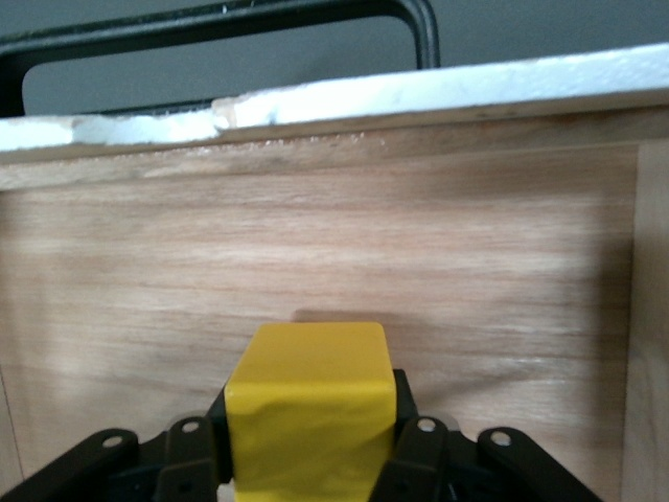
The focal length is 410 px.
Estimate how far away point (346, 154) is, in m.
0.13
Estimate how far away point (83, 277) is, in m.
0.19
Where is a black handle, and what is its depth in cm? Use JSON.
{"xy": [24, 51], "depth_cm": 14.0}
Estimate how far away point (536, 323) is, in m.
0.16
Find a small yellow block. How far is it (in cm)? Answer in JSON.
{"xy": [309, 389], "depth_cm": 11.8}
